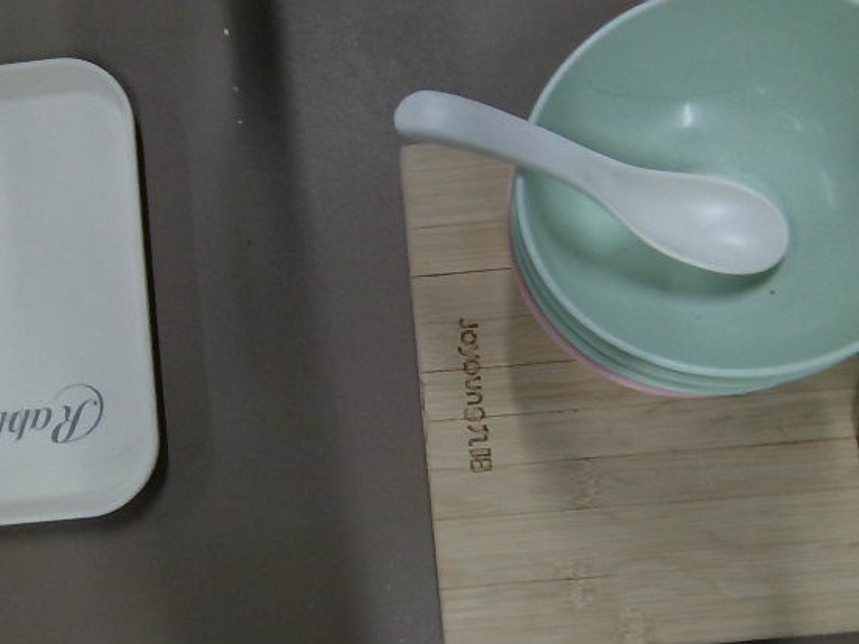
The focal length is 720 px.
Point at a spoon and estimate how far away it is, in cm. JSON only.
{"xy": [617, 173], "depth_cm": 26.3}
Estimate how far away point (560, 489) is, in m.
0.332
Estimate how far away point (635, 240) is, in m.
0.285
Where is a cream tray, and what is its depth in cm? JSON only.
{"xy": [11, 297], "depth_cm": 35.6}
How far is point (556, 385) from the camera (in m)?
0.335
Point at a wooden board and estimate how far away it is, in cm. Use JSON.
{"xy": [617, 515], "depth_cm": 33.1}
